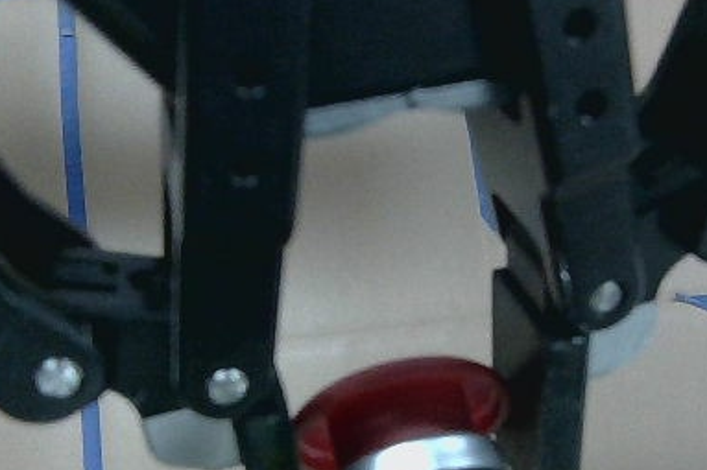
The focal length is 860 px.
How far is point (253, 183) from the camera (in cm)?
9.3
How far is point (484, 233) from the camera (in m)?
0.51
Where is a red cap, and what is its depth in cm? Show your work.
Location: (383, 406)
Endpoints: (387, 363), (407, 440)
Apparent size = sqrt((407 - 387)^2 + (440 - 363)^2) = 80 px
Physical size: about 1.2 cm
Depth = focal length * physical size / apparent size = 860 * 1.2 / 80 = 12.9 cm
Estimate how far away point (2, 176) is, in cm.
11.1
